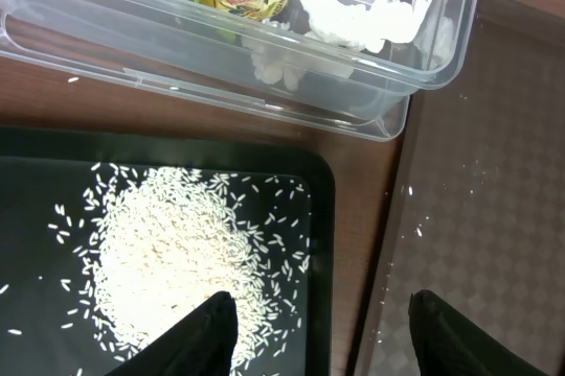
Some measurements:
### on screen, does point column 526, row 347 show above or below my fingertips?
below

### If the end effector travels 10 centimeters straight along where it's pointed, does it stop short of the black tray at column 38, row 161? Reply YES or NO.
YES

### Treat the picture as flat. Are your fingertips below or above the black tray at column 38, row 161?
below

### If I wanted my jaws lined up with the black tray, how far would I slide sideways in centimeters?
19.4 centimeters to the left

